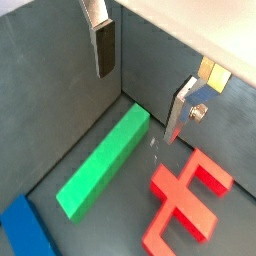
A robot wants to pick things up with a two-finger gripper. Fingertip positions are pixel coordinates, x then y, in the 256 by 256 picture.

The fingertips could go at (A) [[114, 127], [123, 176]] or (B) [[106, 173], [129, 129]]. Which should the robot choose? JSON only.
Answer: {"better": "A", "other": "too_narrow"}

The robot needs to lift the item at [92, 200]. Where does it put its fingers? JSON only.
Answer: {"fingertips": [[97, 145], [123, 178]]}

